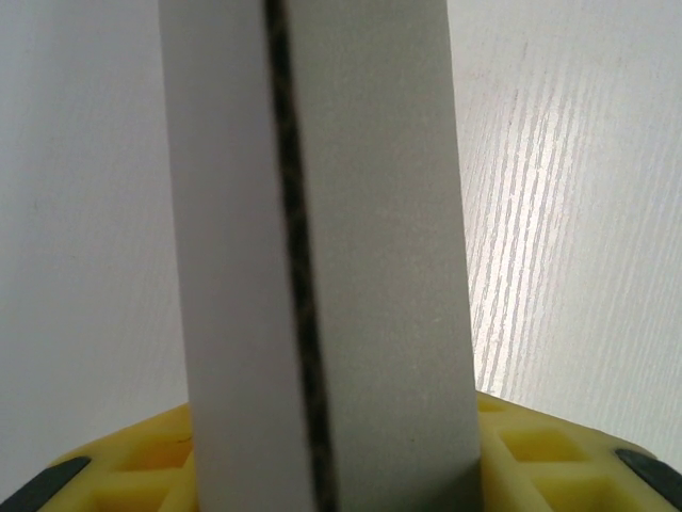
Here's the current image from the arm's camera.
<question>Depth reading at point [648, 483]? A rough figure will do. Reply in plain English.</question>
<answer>That's 2in.</answer>
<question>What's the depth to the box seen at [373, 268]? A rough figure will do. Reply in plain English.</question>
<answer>Maybe 2in.</answer>
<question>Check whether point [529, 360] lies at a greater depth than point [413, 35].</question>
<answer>Yes.</answer>
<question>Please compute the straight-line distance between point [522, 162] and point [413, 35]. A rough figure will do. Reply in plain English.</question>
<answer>They're about 5in apart.</answer>
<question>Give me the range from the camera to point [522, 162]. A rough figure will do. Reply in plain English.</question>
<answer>Roughly 6in.</answer>
